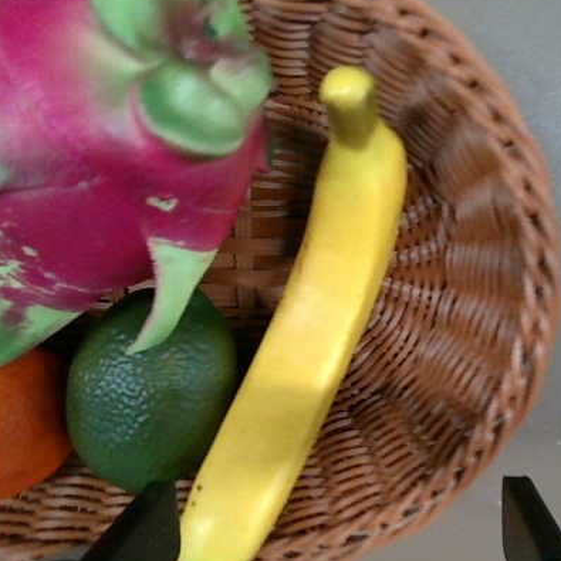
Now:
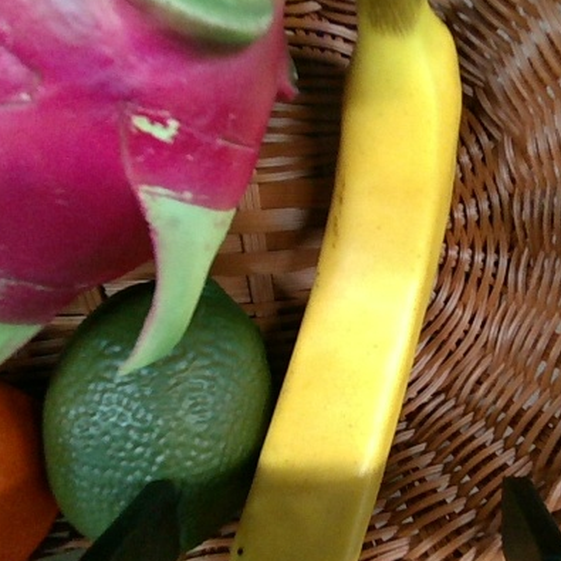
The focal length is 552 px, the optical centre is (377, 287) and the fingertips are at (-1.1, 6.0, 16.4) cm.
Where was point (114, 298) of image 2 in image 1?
[132, 296]
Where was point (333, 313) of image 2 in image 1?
[289, 328]
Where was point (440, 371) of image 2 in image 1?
[379, 376]
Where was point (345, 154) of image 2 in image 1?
[313, 215]
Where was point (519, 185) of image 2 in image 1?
[451, 240]
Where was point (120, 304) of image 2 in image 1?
[132, 303]
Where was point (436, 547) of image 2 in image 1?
[349, 507]
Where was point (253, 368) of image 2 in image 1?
[220, 364]
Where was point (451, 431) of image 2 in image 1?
[378, 423]
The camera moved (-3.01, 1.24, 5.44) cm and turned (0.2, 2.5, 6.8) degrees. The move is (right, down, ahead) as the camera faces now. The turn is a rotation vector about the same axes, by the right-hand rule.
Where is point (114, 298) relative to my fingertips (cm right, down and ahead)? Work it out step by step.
Same point in image 1: (132, 296)
Lens distortion: small
With the camera's turn undone = (132, 296) rotated by (-0.2, -2.5, -6.8) degrees = (106, 329)
Disparity in y = 329 - 298 = 31 px
Pixels from centre = 329 - 287 = 42 px
Depth = (focal length * move down - pixels from centre * move ahead) / disparity = (552 * 1.24 - 42 * 5.44) / 31 = (684.48 - 228.48) / 31 = 456 / 31 = 14.7 cm
Right of the camera = (x - centre x) * depth / focal length = (114 - 377) * 14.7 / 552 = -7.0 cm
Down from the camera = (y - centre y) * depth / focal length = (298 - 287) * 14.7 / 552 = 0.3 cm
From the fingertips = (right, down, depth) - fingertips = (-7.0, 0.3, 14.7) - (-1.1, 6.0, 16.4) = (-5.9, -5.7, -1.7) cm
Would closing now pinch that exact spot? no
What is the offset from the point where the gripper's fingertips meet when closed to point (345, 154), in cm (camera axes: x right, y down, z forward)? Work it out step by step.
Same point in image 1: (313, 215)
Lens distortion: small
With the camera's turn undone = (313, 215) rotated by (-0.2, -2.5, -6.8) degrees = (281, 226)
Disparity in y = 226 - 154 = 72 px
Pixels from centre = 226 - 287 = -61 px
Depth = (focal length * move down - pixels from centre * move ahead) / disparity = (552 * 1.24 - (-61) * 5.44) / 72 = (684.48 - (-331.84)) / 72 = 1016.32 / 72 = 14.1 cm
Right of the camera = (x - centre x) * depth / focal length = (345 - 377) * 14.1 / 552 = -0.8 cm
Down from the camera = (y - centre y) * depth / focal length = (154 - 287) * 14.1 / 552 = -3.4 cm
From the fingertips = (right, down, depth) - fingertips = (-0.8, -3.4, 14.1) - (-1.1, 6.0, 16.4) = (0.3, -9.4, -2.3) cm
Would closing now pinch that exact spot? no
